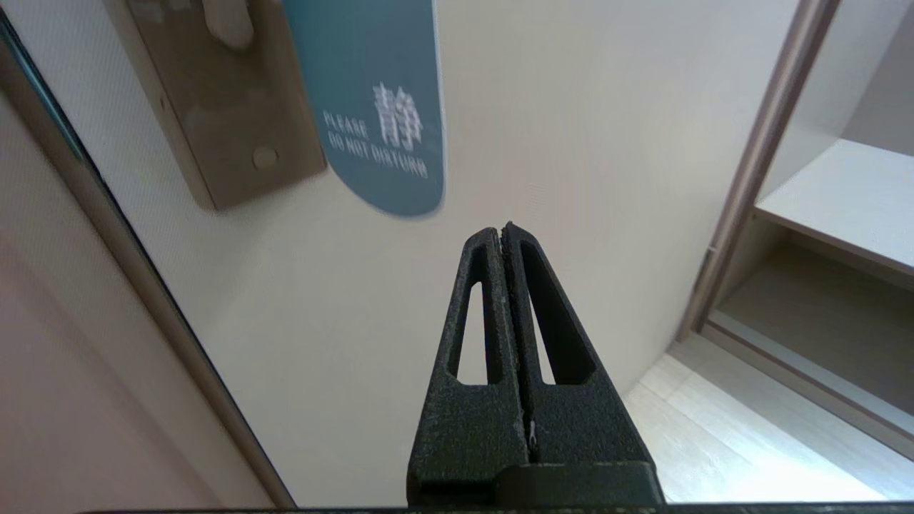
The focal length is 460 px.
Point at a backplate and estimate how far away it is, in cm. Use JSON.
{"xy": [221, 107], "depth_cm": 22.4}
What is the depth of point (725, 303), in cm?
119.8
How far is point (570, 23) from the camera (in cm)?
43.5
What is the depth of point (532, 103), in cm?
44.9
